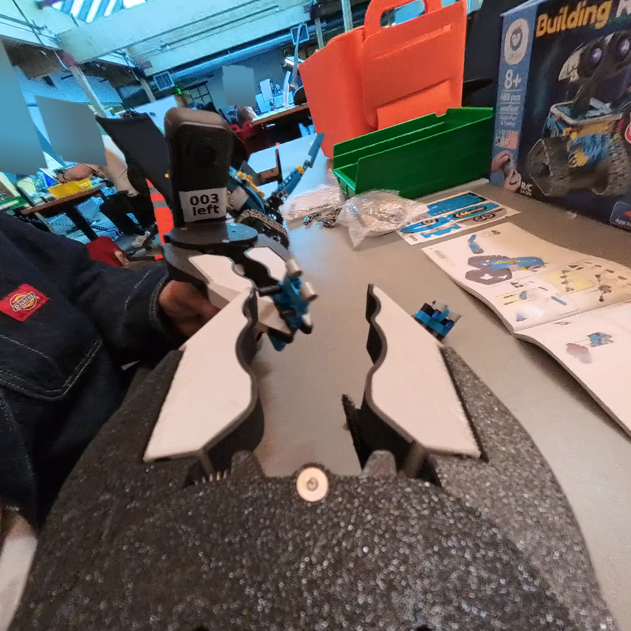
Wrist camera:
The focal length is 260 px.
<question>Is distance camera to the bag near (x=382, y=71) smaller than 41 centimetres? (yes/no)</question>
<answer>No.</answer>
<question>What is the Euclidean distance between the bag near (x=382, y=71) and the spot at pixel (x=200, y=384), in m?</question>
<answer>Approximately 0.735 metres.</answer>
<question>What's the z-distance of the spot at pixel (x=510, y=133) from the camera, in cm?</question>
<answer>Approximately 40.9 centimetres.</answer>
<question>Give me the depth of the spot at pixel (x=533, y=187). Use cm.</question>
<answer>Approximately 40.6 centimetres.</answer>
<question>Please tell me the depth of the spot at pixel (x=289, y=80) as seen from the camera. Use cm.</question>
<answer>Approximately 316.7 centimetres.</answer>
